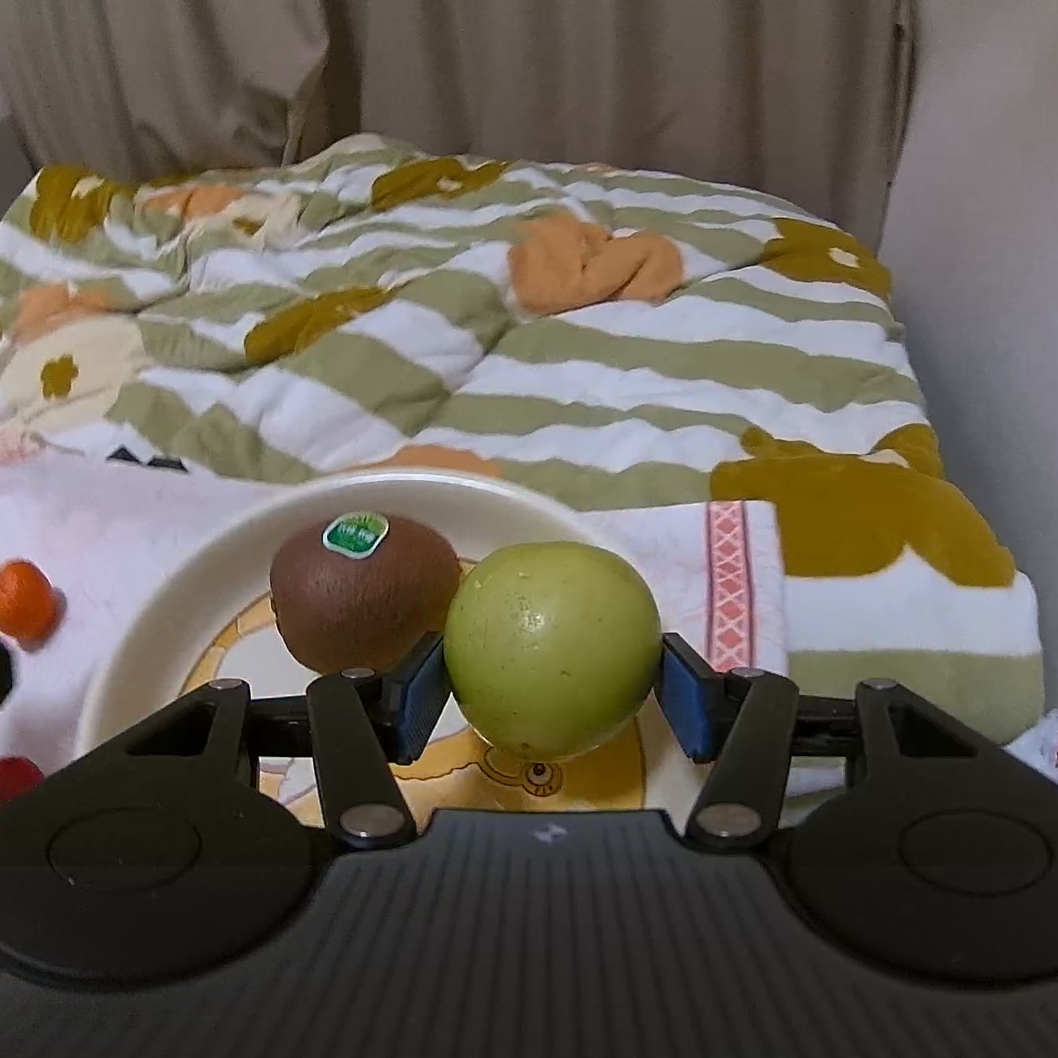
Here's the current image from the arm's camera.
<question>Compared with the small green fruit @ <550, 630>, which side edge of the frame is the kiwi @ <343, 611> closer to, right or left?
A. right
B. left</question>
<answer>B</answer>
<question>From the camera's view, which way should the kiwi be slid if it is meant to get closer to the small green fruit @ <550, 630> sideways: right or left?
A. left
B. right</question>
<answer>B</answer>
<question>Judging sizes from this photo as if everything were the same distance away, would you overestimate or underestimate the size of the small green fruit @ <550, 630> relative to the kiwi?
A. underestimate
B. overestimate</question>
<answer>B</answer>
